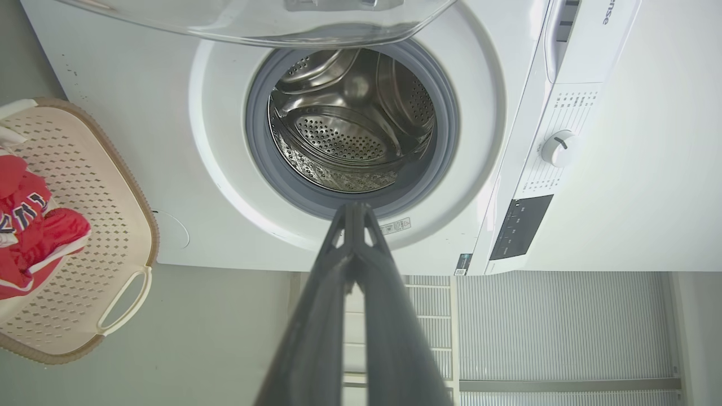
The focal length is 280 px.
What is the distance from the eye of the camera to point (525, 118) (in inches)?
16.20

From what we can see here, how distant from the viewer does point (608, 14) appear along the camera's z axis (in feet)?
1.08

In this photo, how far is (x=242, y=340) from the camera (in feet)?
3.70

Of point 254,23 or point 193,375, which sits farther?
point 193,375

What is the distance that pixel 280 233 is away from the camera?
56.5 centimetres

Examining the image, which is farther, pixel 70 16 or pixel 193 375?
pixel 193 375

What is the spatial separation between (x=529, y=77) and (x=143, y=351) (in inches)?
37.13

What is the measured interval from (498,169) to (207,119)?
485 millimetres

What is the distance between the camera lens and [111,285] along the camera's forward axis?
0.42 metres

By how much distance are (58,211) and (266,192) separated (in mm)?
299

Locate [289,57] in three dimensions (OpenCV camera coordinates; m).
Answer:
(-0.101, -0.200, 0.398)

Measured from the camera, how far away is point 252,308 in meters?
1.22

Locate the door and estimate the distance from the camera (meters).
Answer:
[254, 23], 0.368 meters

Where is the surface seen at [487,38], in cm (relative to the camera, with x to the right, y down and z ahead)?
(16.8, -20.7, 35.6)

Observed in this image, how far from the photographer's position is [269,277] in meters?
1.42

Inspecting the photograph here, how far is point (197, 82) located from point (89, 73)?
0.542 ft

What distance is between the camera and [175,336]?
736 millimetres

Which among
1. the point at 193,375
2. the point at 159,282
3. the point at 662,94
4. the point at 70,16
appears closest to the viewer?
the point at 70,16
